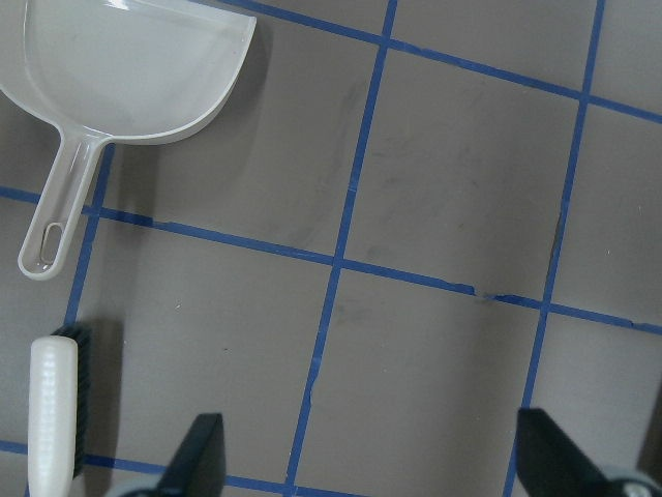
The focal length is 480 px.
For this photo, is the spot at <645, 177> or the spot at <53, 243> closer to the camera? Reply in plain English.

The closer one is the spot at <53, 243>.

What's the distance from my viewpoint to the spot at <373, 89>? Reply in plain English.

The camera is 50.4 cm from the spot at <373, 89>.

Point to the dustpan.

<125, 72>

Figure out whether the brush or the spot at <498, 367> is nearer the camera. Reply in plain English.

The nearer one is the brush.

